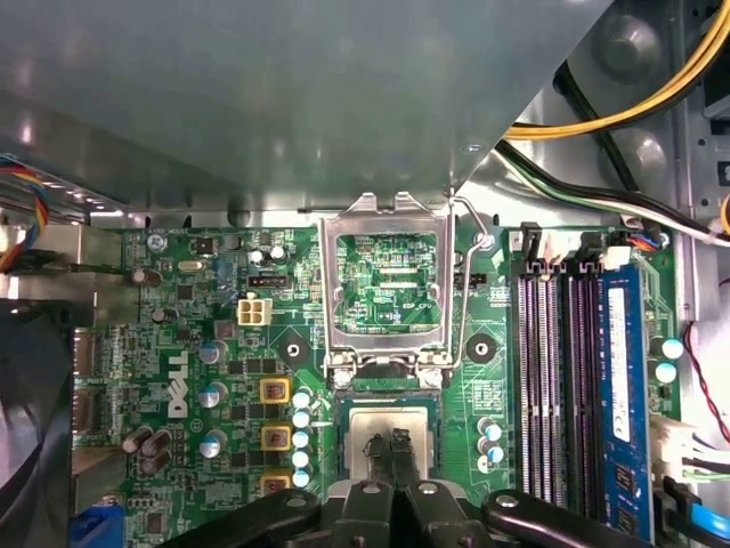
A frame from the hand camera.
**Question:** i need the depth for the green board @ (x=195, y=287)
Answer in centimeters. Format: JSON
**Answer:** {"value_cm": 18.4}

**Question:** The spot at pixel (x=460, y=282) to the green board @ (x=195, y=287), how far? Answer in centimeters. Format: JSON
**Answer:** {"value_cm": 10.7}

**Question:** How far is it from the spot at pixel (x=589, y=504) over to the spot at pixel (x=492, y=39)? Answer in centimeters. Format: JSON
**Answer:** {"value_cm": 17.5}

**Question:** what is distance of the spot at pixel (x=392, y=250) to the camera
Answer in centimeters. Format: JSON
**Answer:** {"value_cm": 18.5}

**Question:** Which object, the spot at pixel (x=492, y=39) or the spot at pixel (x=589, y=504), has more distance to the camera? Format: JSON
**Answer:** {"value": "spot at pixel (x=589, y=504)"}

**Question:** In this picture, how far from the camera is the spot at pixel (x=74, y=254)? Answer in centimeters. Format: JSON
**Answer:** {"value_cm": 15.6}

